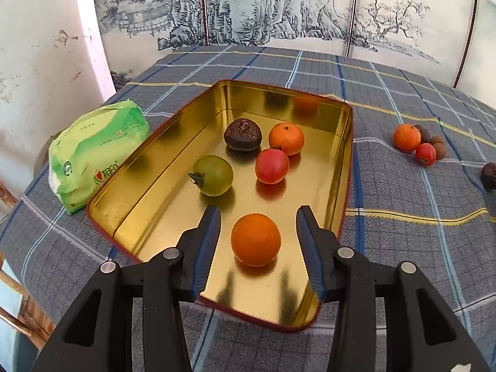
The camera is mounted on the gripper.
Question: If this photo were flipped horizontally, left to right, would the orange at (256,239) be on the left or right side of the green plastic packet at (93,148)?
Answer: left

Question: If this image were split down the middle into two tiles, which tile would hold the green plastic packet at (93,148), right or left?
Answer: left

